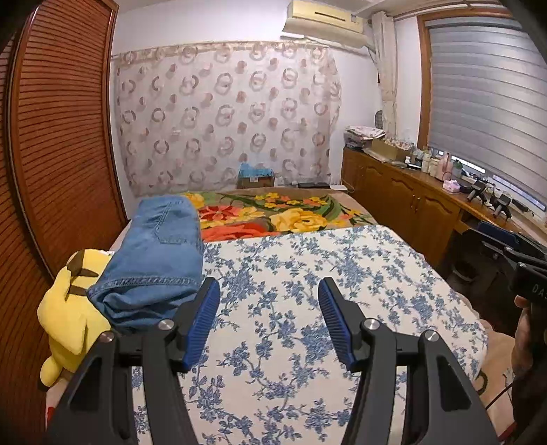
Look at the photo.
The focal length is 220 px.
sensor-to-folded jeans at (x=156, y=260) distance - 0.29 metres
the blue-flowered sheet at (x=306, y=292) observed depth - 0.37 metres
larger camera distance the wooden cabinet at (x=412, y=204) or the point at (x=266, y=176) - the point at (x=266, y=176)
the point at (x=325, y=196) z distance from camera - 1.52 metres
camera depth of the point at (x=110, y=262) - 0.28 metres
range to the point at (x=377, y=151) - 1.75 metres
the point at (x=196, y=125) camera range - 1.79 metres
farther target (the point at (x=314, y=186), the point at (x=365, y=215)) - the point at (x=314, y=186)
